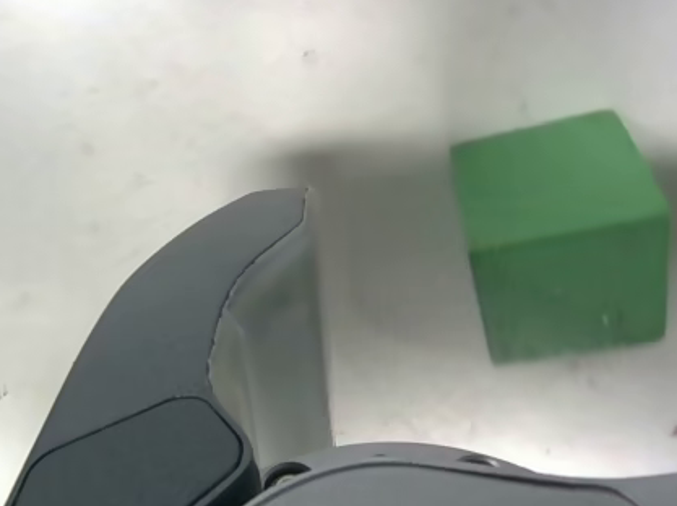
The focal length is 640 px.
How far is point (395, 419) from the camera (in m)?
0.236
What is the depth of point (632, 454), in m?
0.237
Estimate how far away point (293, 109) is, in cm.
15.4
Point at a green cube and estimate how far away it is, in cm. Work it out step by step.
Position in the image: (562, 187)
Opposite edges: (469, 257), (668, 217)
Apparent span = √((668 − 469)² + (257 − 217)²) = 203 px
Real span ≈ 3.7 cm
Depth = focal length × real span / apparent span = 640 × 3.7 / 203 = 11.7 cm
